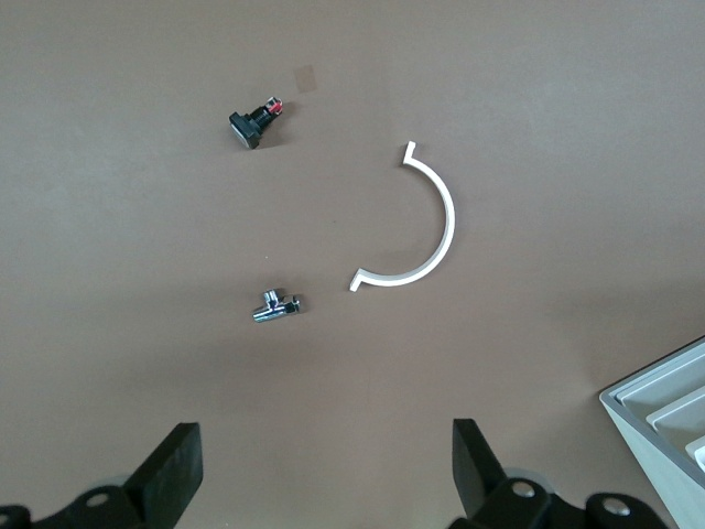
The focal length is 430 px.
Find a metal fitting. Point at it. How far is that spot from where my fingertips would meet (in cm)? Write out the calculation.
Where the fingertips would meet: at (329, 430), depth ≈ 16.4 cm
Metal fitting: at (278, 308), depth ≈ 54.5 cm
Ahead = object depth - fingertip depth = 54.5 - 16.4 = 38.1 cm
Right of the fingertips ≈ -8.9 cm
Down from the fingertips ≈ -1.3 cm
Straight-line distance = sqrt(ahead^2 + right^2 + down^2) = sqrt(38.1^2 + (-8.9)^2 + (-1.3)^2) = 39.1 cm
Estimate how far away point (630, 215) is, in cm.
52.1
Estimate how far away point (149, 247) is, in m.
0.56
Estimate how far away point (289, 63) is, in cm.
50.5
